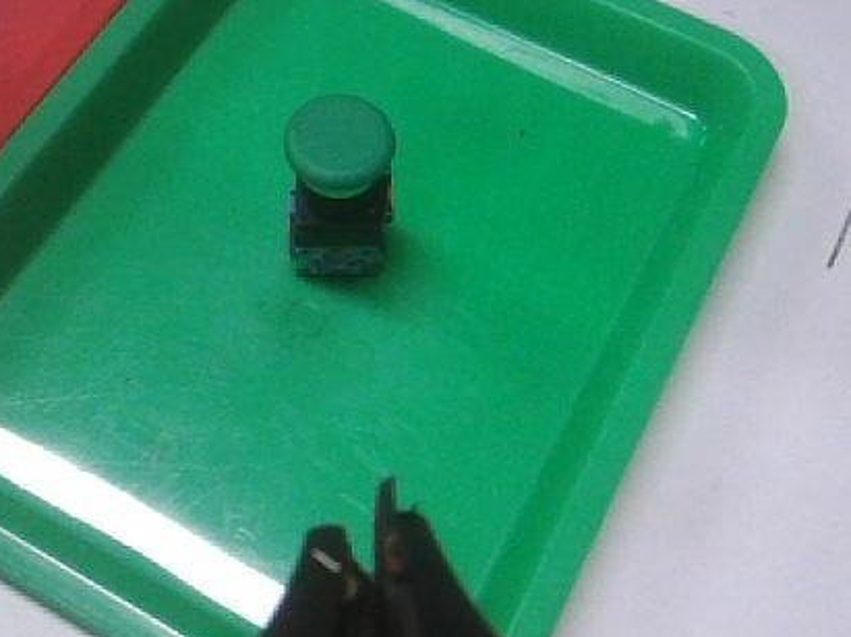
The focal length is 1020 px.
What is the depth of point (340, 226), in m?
0.36
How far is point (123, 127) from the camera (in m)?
0.42
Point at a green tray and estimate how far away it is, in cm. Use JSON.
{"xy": [98, 387], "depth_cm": 37.5}
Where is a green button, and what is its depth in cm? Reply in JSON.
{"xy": [338, 135], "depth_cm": 33.8}
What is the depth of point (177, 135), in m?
0.43
